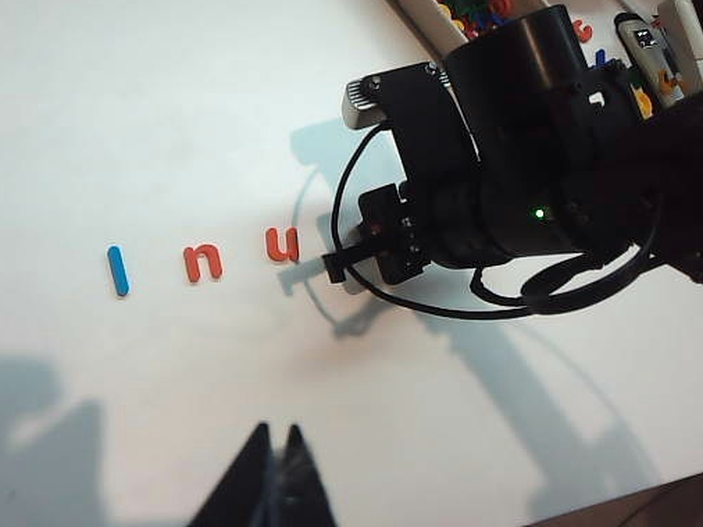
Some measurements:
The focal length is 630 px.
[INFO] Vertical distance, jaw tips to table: 0.311 m
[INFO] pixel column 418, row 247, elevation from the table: 0.094 m
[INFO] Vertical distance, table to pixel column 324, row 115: 0.000 m
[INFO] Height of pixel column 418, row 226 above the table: 0.104 m
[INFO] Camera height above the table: 0.410 m
